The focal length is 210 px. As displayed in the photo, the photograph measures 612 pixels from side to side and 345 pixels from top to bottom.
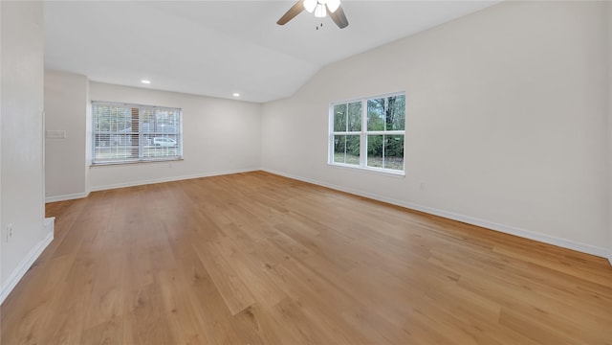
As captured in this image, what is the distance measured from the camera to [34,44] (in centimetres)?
196

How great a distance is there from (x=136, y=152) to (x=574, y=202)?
25.2 ft

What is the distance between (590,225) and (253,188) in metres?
4.93

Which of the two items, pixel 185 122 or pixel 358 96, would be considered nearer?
pixel 358 96

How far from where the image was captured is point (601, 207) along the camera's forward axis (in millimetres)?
2127

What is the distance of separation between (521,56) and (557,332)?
2.74 m

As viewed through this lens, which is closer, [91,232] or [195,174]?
[91,232]

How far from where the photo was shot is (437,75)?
314cm

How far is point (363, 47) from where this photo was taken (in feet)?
12.6

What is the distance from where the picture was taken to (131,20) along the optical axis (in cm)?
290

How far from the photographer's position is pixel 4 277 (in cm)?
149

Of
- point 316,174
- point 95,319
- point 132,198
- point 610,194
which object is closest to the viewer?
point 95,319

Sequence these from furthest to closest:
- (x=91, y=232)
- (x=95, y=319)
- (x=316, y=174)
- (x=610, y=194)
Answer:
(x=316, y=174)
(x=91, y=232)
(x=610, y=194)
(x=95, y=319)

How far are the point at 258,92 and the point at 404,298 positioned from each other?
555 centimetres

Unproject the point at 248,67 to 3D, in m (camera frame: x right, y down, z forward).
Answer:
(-1.20, -2.16, 4.42)

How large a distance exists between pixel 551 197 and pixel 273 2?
3.94 meters

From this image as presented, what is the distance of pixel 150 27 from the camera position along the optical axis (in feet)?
10.00

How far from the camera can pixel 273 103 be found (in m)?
6.81

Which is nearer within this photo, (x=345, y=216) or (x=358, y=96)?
(x=345, y=216)

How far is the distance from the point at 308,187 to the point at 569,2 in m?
4.44

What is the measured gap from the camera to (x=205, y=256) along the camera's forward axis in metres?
2.07

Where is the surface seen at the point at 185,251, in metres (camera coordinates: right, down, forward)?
(-1.21, 0.80, 2.16)

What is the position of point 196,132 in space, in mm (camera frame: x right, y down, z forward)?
(-3074, -1114, 6000)
